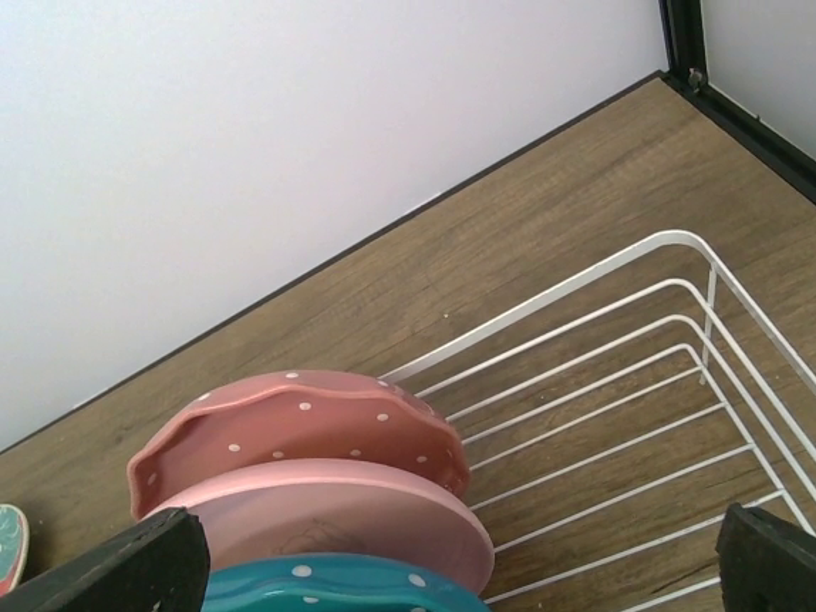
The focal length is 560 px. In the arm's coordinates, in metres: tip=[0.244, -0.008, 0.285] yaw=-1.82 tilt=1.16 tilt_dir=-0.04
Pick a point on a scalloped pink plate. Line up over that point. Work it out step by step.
Scalloped pink plate: at (302, 413)
Where the gripper would land: below the picture
Gap right in the picture ≈ -0.142 m
Gap up in the picture ≈ 0.122 m
Picture right, in the arm's axes = (cos(yaw), sin(yaw)) = (cos(-1.82), sin(-1.82)) = (-0.247, -0.969)
Picture up, in the arm's axes = (-sin(yaw), cos(yaw)) = (0.969, -0.247)
Move = gap right × picture right + gap up × picture up = -0.142 × (-0.247, -0.969) + 0.122 × (0.969, -0.247) = (0.153, 0.107) m
Target = tip + move = (0.244, -0.008) + (0.153, 0.107) = (0.397, 0.099) m
Distance to move = √(0.153² + 0.107²) = 0.187 m
Lined up to begin with (within 0.02 m)? 0.187 ≥ 0.02, so no
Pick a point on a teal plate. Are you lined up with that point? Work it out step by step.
Teal plate: at (333, 605)
Where the gripper would land: below the picture
Gap right in the picture ≈ -0.099 m
Gap up in the picture ≈ 0.020 m
Picture right, in the arm's axes = (cos(yaw), sin(yaw)) = (cos(-1.82), sin(-1.82)) = (-0.247, -0.969)
Picture up, in the arm's axes = (-sin(yaw), cos(yaw)) = (0.969, -0.247)
Move = gap right × picture right + gap up × picture up = -0.099 × (-0.247, -0.969) + 0.020 × (0.969, -0.247) = (0.044, 0.091) m
Target = tip + move = (0.244, -0.008) + (0.044, 0.091) = (0.288, 0.083) m
Distance to move = √(0.044² + 0.091²) = 0.101 m
Lined up (within 0.02 m)? 0.101 ≥ 0.02, so no
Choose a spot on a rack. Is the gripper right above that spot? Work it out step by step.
Rack: at (693, 355)
Where the gripper would land: below the picture
Gap right in the picture ≈ 0.057 m
Gap up in the picture ≈ 0.205 m
Picture right, in the arm's axes = (cos(yaw), sin(yaw)) = (cos(-1.82), sin(-1.82)) = (-0.247, -0.969)
Picture up, in the arm's axes = (-sin(yaw), cos(yaw)) = (0.969, -0.247)
Move = gap right × picture right + gap up × picture up = 0.057 × (-0.247, -0.969) + 0.205 × (0.969, -0.247) = (0.185, -0.106) m
Target = tip + move = (0.244, -0.008) + (0.185, -0.106) = (0.429, -0.114) m
Distance to move = √(0.185² + (-0.106)²) = 0.213 m
Lined up (within 0.02 m)? 0.213 ≥ 0.02, so no
